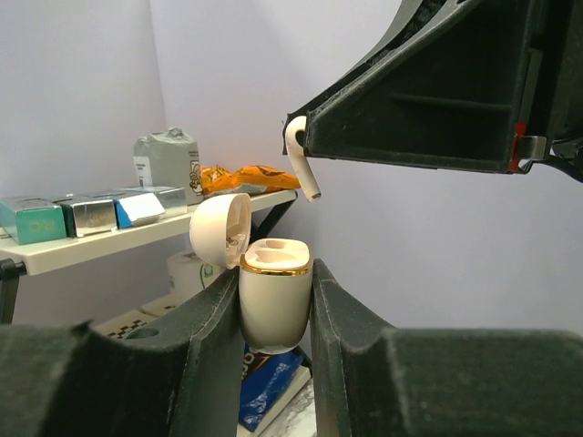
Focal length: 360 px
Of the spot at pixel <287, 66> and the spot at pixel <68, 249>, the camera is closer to the spot at pixel <68, 249>.
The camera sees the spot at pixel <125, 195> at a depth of 0.493 m.
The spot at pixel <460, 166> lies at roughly 0.138 m from the camera.
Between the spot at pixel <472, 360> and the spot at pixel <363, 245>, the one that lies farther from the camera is the spot at pixel <363, 245>.
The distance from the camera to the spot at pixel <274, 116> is 0.764 m.
